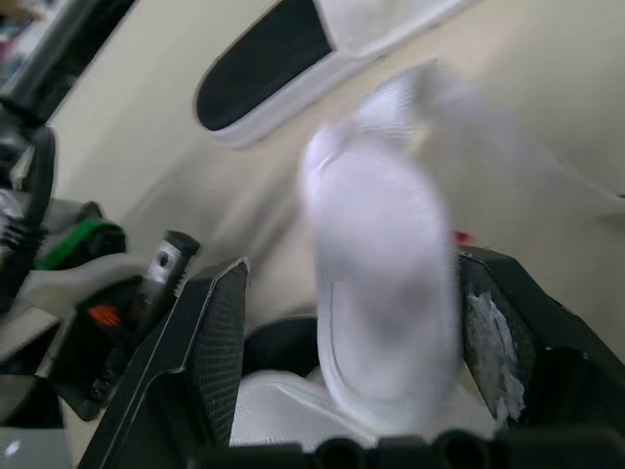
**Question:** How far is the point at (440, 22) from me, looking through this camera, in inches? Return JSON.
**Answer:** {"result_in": 7.9}

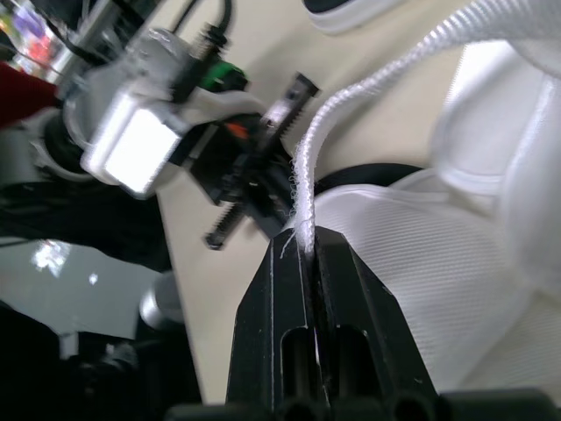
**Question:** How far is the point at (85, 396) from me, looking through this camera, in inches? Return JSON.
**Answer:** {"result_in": 12.2}

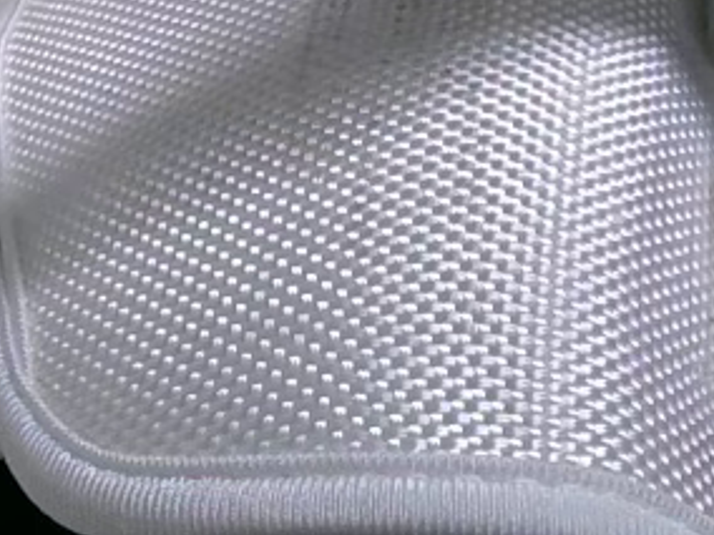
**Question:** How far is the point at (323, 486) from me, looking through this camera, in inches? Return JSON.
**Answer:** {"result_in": 2.7}

